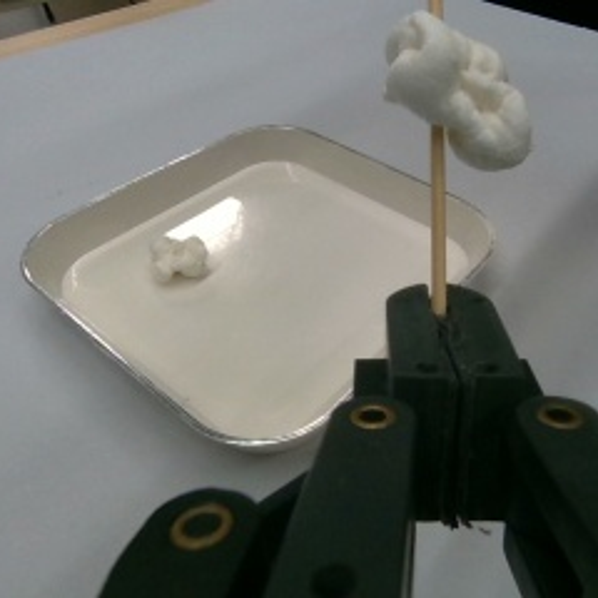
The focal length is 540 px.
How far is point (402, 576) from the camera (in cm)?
4.9
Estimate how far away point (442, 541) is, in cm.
15.8
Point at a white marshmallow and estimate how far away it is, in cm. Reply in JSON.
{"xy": [462, 85], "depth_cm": 9.7}
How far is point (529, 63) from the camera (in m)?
0.41
